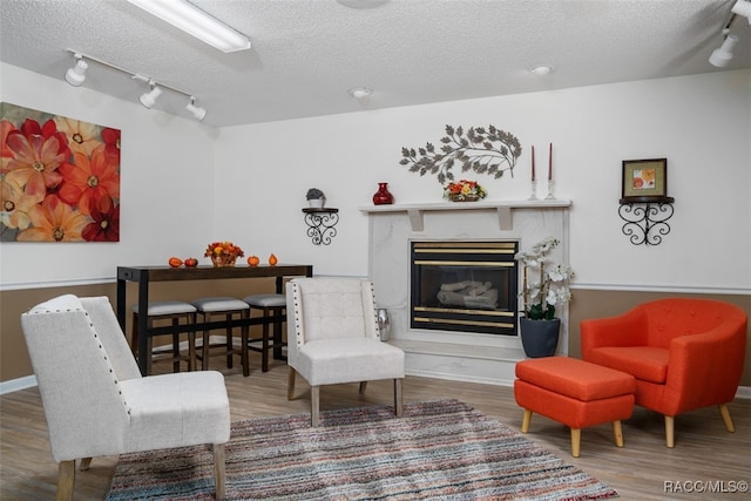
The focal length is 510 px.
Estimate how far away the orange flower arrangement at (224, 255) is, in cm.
435.7
